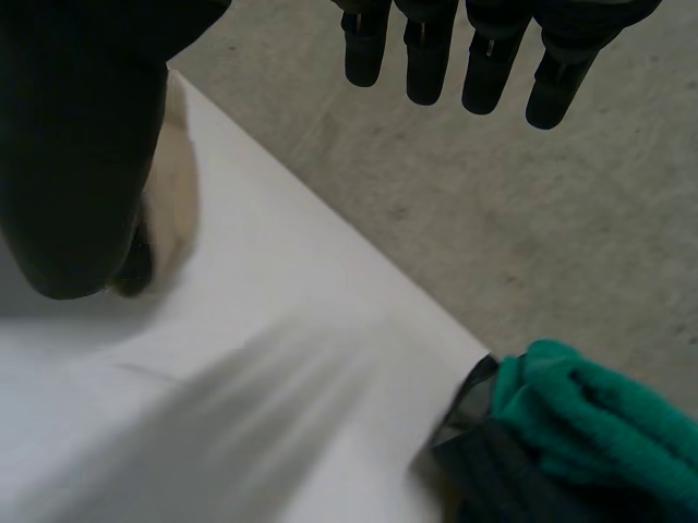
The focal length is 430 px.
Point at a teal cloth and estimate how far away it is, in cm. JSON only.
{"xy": [600, 429], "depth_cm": 23.4}
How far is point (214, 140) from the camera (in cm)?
63.6
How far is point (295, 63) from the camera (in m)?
0.727
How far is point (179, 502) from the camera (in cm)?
20.9
